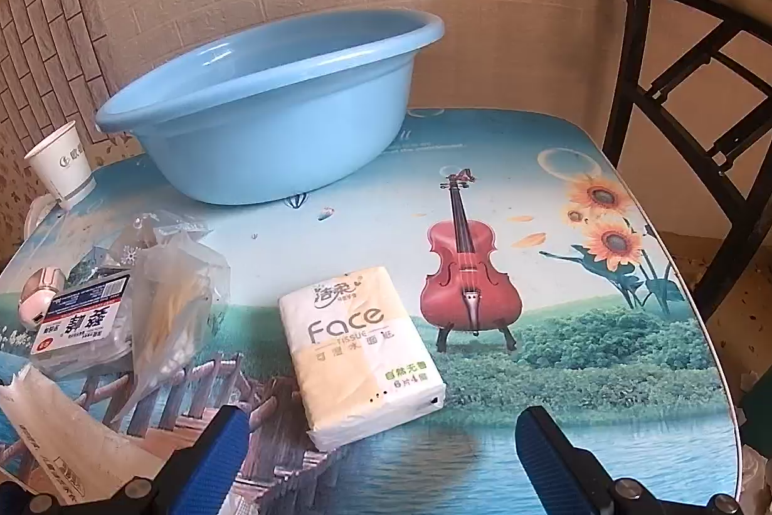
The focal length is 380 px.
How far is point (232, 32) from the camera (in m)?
0.58
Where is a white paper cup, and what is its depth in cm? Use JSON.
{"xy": [73, 168], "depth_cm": 29.5}
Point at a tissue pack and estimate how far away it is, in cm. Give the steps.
Position in the image: (365, 372)
Edges: (297, 376), (417, 332)
Span in the image = sqrt((417 - 297)^2 + (376 - 332)^2) = 128 px
Real span: about 4.5 cm
Distance = focal length * real span / span in the image = 380 * 4.5 / 128 = 13.4 cm
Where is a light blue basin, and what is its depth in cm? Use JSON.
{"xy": [268, 111], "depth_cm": 16.8}
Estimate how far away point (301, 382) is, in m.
0.13
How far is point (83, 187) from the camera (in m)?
0.32
